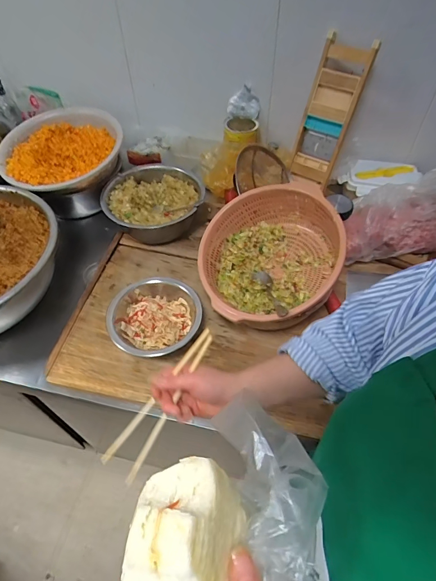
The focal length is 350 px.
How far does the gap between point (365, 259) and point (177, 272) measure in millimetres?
452

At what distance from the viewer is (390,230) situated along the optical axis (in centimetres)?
77.9

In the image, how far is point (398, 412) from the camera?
0.264m

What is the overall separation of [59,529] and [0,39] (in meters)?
1.624

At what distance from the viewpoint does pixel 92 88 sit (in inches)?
46.58

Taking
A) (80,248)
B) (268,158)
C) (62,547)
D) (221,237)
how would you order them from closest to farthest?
1. (221,237)
2. (268,158)
3. (80,248)
4. (62,547)

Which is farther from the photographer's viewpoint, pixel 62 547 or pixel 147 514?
pixel 62 547

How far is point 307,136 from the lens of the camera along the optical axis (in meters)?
0.905

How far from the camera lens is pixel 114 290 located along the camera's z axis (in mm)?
810

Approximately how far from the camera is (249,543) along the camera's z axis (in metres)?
0.217

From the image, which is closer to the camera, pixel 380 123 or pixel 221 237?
pixel 221 237

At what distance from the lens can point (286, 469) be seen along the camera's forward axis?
0.255 metres

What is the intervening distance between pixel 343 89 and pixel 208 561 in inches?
36.38

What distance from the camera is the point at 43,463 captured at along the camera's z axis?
1.324 metres

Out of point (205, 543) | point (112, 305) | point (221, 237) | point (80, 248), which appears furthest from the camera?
point (80, 248)

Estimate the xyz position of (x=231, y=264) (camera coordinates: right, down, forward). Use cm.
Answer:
(3.0, -5.5, 76.3)

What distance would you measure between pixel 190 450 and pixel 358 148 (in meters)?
1.069

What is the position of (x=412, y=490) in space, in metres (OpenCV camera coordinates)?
(0.125, 0.129, 0.226)

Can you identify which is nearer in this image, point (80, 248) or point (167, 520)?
point (167, 520)

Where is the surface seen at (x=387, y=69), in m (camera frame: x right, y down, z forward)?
(0.397, -0.518, 0.824)

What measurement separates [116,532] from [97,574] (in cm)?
12.1

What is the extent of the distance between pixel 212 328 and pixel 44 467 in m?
1.033

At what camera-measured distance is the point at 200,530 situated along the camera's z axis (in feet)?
0.616
